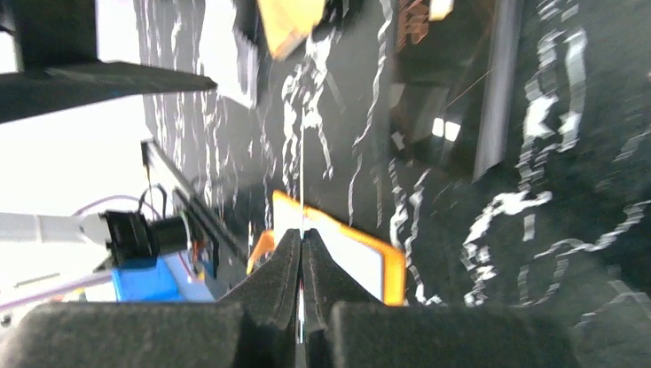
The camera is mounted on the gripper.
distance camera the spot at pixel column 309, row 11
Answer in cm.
24.2 cm
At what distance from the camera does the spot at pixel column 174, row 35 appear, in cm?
52.6 cm
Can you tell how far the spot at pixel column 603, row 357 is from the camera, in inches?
6.2 in
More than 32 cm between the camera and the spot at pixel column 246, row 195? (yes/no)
yes
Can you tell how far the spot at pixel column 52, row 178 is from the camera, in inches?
29.2 in
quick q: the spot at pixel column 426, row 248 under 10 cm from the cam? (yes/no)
no
